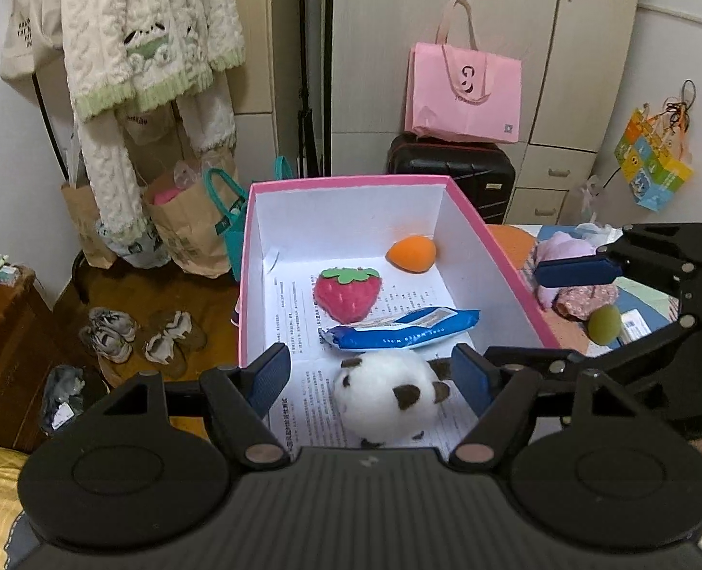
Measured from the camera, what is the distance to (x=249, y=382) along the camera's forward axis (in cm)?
10.8

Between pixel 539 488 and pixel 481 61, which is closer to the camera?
pixel 539 488

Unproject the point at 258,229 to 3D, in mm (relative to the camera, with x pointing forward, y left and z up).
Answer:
(348, 93, 54)

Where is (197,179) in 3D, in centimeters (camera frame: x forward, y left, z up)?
(93.2, 44.3, 29.8)

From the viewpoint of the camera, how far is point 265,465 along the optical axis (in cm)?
5.8

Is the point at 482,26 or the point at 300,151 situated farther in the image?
the point at 300,151

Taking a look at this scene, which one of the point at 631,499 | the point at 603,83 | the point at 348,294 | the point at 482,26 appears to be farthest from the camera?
the point at 603,83

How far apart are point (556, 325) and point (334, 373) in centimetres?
24.8

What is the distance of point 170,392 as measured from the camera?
87 millimetres

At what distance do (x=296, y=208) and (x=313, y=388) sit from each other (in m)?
0.17

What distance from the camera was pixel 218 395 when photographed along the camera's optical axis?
3.33 inches

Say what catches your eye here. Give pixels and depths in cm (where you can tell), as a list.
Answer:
- black suitcase (452, 171)
- pink tote bag (464, 94): 82.4 cm
- cream knitted cardigan (146, 42): 52.1 cm

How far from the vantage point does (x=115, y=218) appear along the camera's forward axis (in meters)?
0.69

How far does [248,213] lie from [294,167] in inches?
42.83

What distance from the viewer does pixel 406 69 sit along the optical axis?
0.88 meters

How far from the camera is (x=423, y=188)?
35.5cm

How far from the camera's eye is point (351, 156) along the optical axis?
1077 mm

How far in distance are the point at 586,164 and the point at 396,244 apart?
1.18m
